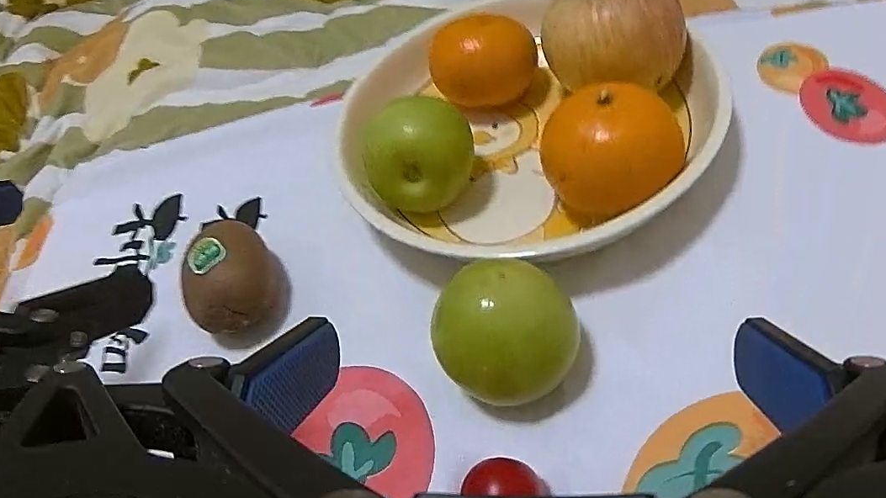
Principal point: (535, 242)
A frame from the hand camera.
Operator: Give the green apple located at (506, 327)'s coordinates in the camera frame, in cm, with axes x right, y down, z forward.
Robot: -0.9, 5.1, 20.8
